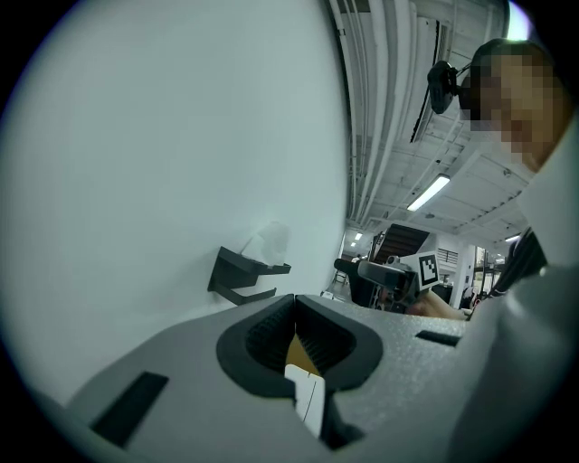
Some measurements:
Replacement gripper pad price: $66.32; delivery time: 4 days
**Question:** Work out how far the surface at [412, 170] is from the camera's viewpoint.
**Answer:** 170.2 cm

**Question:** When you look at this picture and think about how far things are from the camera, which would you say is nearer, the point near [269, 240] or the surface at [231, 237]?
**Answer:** the surface at [231, 237]

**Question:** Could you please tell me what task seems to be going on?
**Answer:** Possibly handling a small item with a gripper

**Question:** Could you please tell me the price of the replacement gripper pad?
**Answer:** $66.32

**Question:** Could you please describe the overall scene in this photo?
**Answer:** A wide-angle view shows dark gripper jaws above a pale tabletop beside a plain white wall, with a dark bracket-like object holding something whitish near the wall. On the right are a person with a blurred-out face and a device bearing a black-and-white square marker. Behind them is a large indoor space with a white ceiling, exposed pipes and strip lights.

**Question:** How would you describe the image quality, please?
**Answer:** Wide-angle, with dark corners and a cool tint

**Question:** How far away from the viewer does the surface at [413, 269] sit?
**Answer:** 19.7 cm

